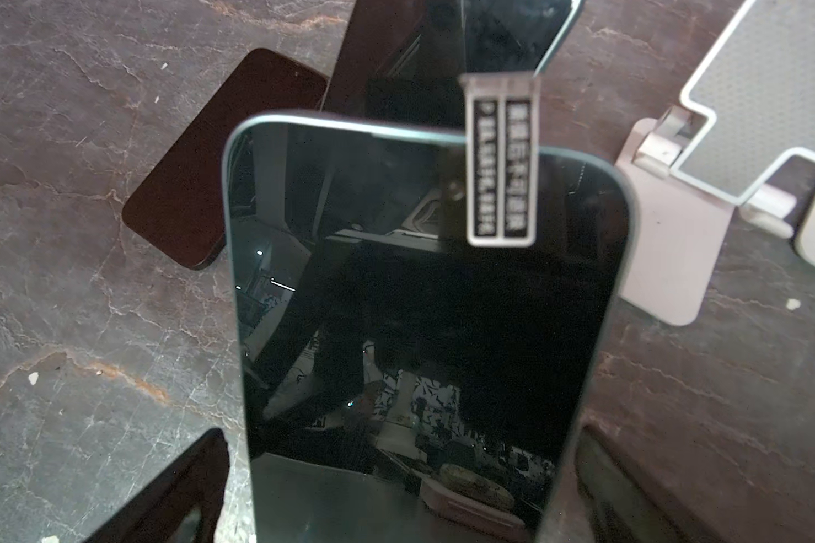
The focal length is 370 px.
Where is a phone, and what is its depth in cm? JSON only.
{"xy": [419, 346], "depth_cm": 7.1}
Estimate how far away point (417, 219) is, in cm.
6.3
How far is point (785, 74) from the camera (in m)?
0.147
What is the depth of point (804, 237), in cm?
20.6
